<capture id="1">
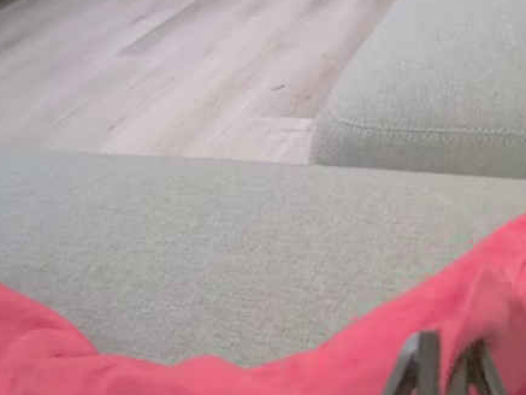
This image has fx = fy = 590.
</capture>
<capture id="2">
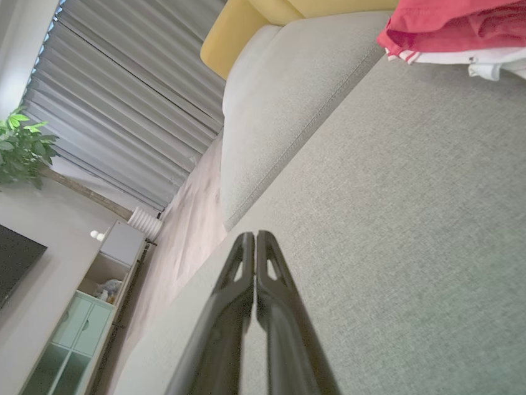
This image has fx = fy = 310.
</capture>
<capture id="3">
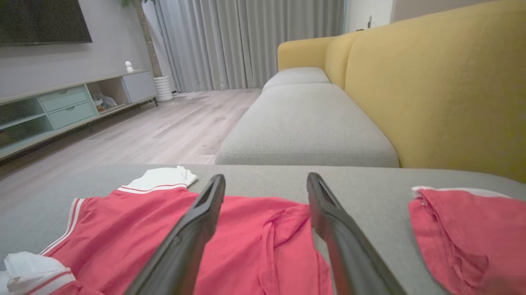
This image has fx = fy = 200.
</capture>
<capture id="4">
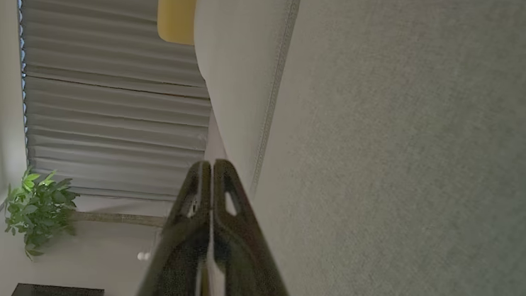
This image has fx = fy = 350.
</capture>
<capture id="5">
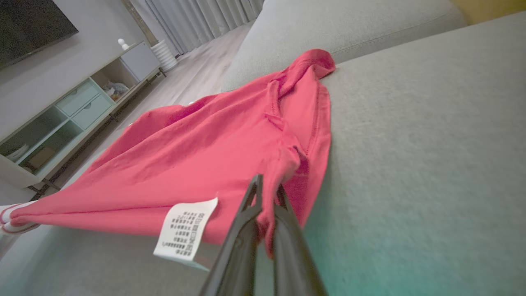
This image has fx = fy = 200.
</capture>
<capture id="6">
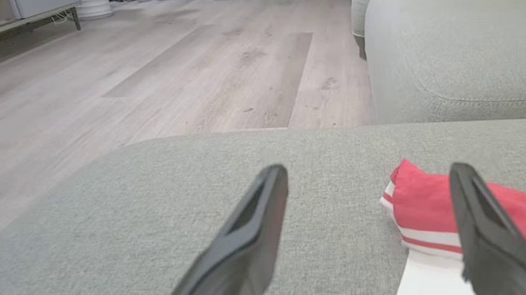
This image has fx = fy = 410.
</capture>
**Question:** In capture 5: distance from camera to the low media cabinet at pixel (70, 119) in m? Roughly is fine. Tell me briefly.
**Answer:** Roughly 1.66 meters.

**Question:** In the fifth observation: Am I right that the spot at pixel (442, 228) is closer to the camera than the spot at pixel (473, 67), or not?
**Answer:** Yep

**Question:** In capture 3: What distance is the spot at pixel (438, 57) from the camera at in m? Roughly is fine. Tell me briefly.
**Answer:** It's roughly 0.44 meters from the lens.

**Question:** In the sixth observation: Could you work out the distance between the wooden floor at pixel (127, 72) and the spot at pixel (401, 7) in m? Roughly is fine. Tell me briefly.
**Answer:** approx 1.30 meters

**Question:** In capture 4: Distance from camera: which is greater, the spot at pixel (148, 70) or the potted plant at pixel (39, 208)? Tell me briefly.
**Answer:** The spot at pixel (148, 70) is further away.

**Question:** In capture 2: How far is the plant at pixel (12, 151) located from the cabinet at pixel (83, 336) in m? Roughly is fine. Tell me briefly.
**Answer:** Straight line: 1.93 meters.

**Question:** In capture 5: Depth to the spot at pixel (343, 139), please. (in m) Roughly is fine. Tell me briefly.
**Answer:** About 0.17 meters from the camera.

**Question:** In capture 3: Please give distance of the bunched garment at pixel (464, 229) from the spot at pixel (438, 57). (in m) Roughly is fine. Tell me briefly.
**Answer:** Straight line: 0.44 meters.

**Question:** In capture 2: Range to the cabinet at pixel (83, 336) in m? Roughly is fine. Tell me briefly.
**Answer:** 2.00 meters or so.

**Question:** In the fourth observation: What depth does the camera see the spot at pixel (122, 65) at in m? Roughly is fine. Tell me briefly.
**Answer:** Looks like 3.51 meters.

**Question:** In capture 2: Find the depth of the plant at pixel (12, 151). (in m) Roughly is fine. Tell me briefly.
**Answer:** Around 2.77 meters.

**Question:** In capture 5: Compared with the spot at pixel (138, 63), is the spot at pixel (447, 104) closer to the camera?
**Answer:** Yep

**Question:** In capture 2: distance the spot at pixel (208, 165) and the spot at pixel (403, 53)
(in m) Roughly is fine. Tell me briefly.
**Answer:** Just about 3.00 meters.

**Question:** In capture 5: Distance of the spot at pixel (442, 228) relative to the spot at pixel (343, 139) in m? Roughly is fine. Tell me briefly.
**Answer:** Somewhere around 0.09 meters.

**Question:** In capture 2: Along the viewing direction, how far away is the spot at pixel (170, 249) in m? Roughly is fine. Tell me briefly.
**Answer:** It's roughly 2.56 meters from the lens.

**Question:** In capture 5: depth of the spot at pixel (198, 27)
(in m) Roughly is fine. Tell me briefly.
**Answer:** Estimated at 3.21 meters.

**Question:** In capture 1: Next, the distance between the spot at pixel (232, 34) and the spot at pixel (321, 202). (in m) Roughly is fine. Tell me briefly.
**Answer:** 1.56 meters

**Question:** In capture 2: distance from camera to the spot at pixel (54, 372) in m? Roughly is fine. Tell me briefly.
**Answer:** Roughly 1.87 meters.

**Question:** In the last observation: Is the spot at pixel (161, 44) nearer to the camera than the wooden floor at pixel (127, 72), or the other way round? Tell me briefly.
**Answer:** The wooden floor at pixel (127, 72) is nearer.

